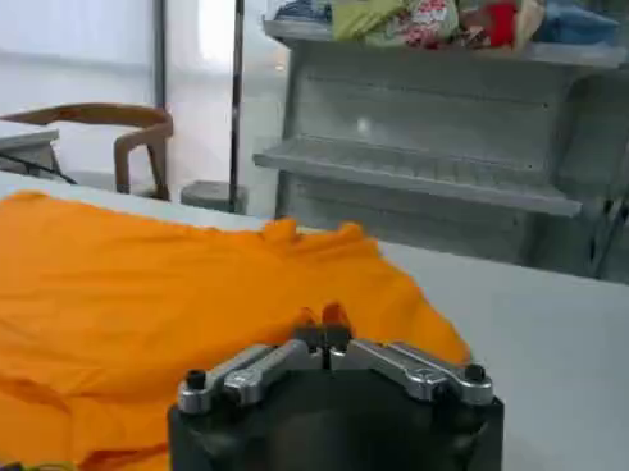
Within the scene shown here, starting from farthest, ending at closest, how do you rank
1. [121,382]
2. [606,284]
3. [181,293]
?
[606,284] → [181,293] → [121,382]

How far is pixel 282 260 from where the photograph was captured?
1.464ft

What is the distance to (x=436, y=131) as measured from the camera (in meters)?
1.454

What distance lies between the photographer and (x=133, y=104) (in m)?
2.017

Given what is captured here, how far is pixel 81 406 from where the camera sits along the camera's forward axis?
0.756ft

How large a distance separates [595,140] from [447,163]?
1.336 ft

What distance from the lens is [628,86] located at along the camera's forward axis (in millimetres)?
1137

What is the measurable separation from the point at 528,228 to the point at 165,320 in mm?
1408

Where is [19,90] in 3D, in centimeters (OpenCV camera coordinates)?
(-151.9, -74.8, 216.6)

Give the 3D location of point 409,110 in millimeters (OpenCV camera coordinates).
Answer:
(322, -424, 1454)

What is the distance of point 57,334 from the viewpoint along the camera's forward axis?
0.289 meters

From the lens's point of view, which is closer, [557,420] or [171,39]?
[557,420]

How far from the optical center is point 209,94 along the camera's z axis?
1.883 m

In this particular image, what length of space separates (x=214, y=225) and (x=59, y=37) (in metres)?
2.064

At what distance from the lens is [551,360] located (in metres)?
0.327

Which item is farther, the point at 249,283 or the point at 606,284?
the point at 606,284

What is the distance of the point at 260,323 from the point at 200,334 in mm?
47

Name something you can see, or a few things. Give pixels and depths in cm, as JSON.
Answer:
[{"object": "shirt", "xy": [90, 307], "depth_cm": 32.6}]
